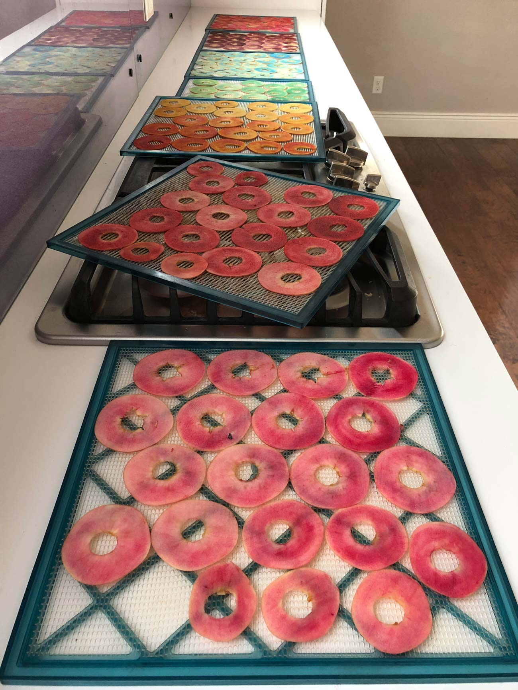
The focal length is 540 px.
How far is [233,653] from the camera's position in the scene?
1.26 feet

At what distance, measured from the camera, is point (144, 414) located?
560 millimetres

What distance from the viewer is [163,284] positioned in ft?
2.30

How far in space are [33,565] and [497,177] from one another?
3310 mm

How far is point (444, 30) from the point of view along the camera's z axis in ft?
10.6

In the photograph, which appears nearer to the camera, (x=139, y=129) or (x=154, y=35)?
(x=139, y=129)

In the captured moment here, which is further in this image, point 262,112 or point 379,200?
point 262,112

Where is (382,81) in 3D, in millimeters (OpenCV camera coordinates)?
(782, -1667, 3420)

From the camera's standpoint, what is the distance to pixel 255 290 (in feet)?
2.21

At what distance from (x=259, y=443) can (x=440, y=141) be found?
11.7 feet

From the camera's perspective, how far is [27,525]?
47 centimetres

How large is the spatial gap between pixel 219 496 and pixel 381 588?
15 cm

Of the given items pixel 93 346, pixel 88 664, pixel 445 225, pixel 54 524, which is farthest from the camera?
pixel 445 225

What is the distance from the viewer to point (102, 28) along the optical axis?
3.81 ft

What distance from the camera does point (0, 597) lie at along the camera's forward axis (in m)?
0.42

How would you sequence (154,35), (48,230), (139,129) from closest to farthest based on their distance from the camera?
1. (48,230)
2. (139,129)
3. (154,35)

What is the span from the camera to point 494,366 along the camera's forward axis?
65 centimetres

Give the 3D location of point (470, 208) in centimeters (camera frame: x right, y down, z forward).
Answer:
(111, -72, 282)

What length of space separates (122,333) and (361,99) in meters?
1.12

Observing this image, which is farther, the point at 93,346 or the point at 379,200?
the point at 379,200

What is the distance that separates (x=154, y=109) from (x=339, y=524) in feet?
3.71

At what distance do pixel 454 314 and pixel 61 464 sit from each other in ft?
1.73

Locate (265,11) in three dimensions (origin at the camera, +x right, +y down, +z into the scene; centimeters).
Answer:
(3, -149, 241)
